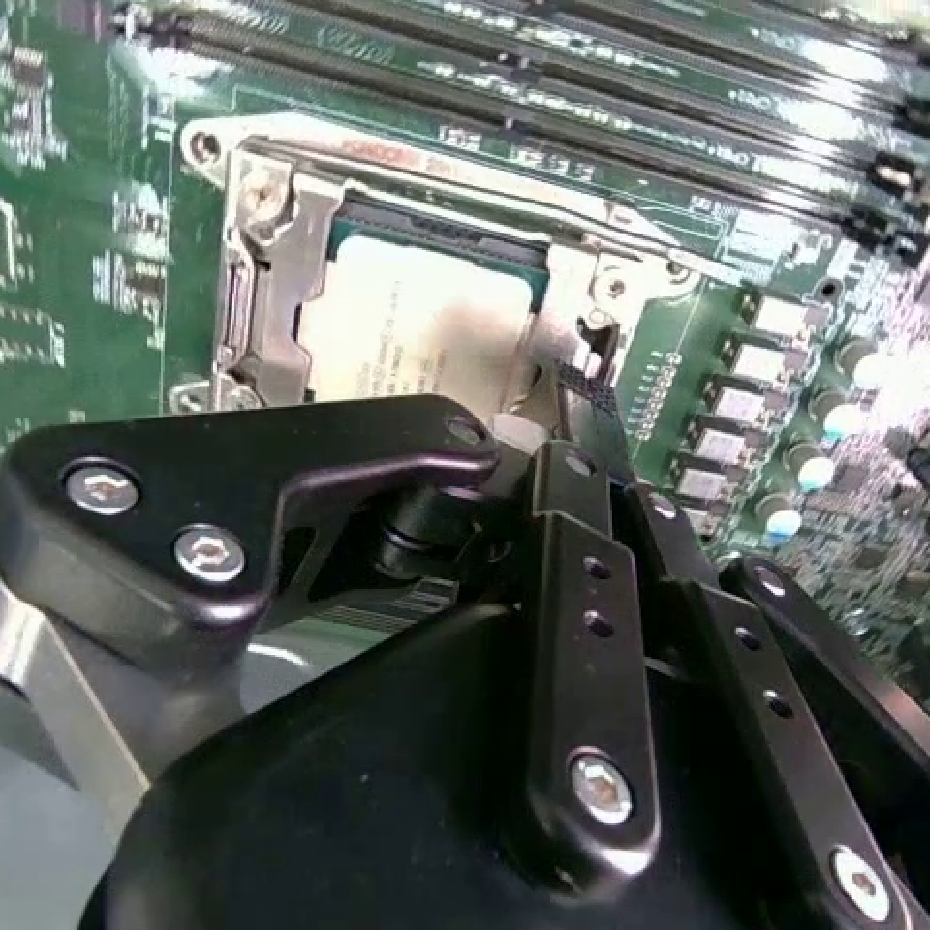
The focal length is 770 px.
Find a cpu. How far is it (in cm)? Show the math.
Pixel: (405, 320)
Edge pixels: (305, 313), (525, 340)
Size in the image = sqrt((525 - 305)**2 + (340 - 313)**2) = 222 px
True size ~ 4.4 cm
Distance from the camera = focal length * true size / size in the image = 770 * 4.4 / 222 = 15.3 cm
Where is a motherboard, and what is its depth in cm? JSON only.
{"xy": [0, 212], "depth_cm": 14.9}
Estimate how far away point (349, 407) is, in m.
0.106
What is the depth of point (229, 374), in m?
0.161
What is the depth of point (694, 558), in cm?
11.6
